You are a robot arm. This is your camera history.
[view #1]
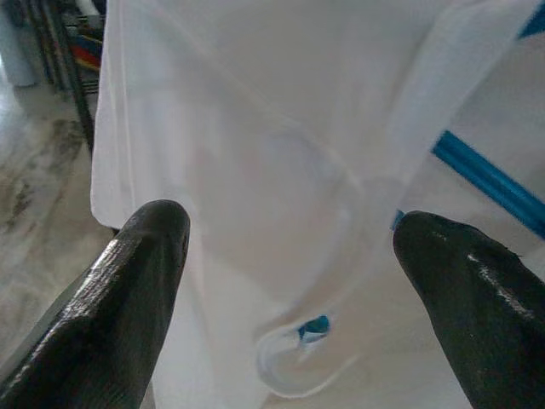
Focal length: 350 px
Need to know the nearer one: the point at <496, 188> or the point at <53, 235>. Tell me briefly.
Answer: The point at <496, 188>, I think.
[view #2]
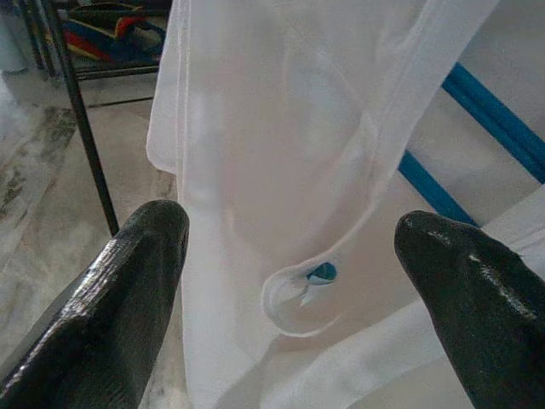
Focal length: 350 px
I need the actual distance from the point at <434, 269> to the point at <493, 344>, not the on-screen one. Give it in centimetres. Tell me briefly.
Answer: About 2.1 cm apart.
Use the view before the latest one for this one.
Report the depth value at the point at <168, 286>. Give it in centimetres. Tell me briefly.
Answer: The camera is 8.1 cm from the point at <168, 286>.
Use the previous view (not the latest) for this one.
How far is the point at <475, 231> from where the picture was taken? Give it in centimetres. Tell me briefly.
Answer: Approximately 8.2 cm.
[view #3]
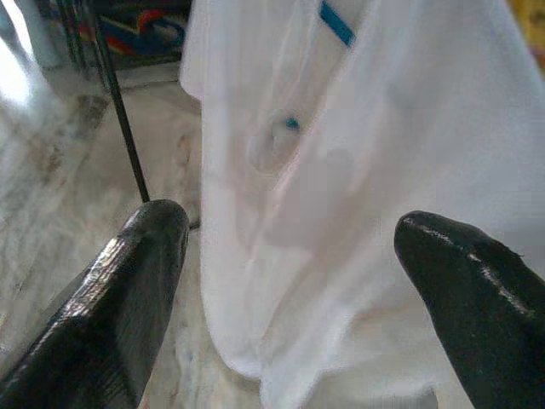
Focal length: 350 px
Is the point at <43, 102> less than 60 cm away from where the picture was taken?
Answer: no
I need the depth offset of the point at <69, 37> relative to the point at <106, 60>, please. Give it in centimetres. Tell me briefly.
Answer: 58.2 cm, approximately.
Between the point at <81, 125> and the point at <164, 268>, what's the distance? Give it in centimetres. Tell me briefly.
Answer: About 118.5 cm, straight-line.
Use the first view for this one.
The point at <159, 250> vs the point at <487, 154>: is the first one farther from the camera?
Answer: no
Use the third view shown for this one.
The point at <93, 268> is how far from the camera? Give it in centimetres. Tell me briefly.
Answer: Its depth is about 6.7 cm.
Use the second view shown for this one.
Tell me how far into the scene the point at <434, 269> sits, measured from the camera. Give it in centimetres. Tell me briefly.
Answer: 8.4 cm or so.
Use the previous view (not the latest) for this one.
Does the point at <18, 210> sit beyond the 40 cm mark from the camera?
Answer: yes
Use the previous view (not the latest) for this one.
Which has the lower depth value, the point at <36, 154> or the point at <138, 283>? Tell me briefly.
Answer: The point at <138, 283> is closest.
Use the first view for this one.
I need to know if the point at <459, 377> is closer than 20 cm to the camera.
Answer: yes
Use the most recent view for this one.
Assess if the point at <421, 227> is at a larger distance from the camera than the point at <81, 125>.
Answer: no
